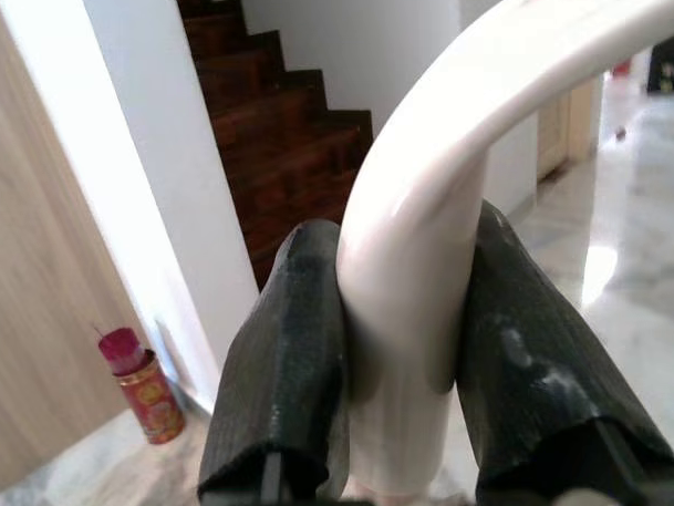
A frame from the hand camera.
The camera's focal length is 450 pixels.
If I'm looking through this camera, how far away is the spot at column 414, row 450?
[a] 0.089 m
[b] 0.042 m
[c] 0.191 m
[a]
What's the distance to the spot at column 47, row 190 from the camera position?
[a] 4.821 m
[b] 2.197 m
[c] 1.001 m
[c]
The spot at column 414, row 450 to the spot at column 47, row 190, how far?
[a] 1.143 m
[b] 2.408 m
[a]
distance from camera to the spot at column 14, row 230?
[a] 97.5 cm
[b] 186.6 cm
[a]
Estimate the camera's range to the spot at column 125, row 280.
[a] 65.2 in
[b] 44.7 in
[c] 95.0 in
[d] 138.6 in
[b]
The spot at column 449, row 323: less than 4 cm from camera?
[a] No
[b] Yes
[a]
